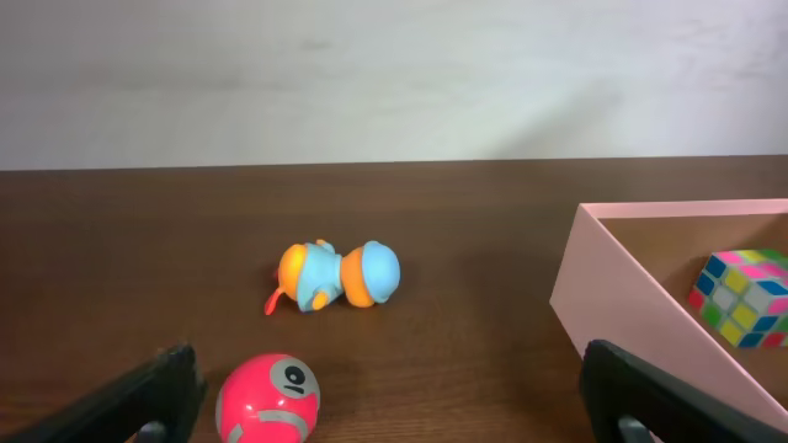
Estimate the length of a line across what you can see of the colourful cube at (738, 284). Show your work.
Physical span ~ 7.7 cm
Opposite edges: (738, 251), (738, 346)
Span in pixels = 346 - 251 = 95 px
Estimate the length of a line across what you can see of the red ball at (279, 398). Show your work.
Physical span ~ 5.5 cm
Opposite edges: (218, 398), (319, 398)
Span in pixels = 319 - 218 = 101 px
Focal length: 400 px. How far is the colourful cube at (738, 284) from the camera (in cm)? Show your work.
Depth = focal length * physical span / span in pixels = 400 * 7.7 / 95 = 32.4 cm
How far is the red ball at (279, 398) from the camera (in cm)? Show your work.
Depth = focal length * physical span / span in pixels = 400 * 5.5 / 101 = 21.8 cm
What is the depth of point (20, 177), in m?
0.56
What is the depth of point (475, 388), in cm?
28.4
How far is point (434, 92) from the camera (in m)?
0.59
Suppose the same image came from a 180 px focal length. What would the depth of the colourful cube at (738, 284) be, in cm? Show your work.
Depth = focal length * physical span / span in pixels = 180 * 7.7 / 95 = 14.6 cm
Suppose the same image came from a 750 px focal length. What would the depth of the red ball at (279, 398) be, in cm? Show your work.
Depth = focal length * physical span / span in pixels = 750 * 5.5 / 101 = 40.8 cm
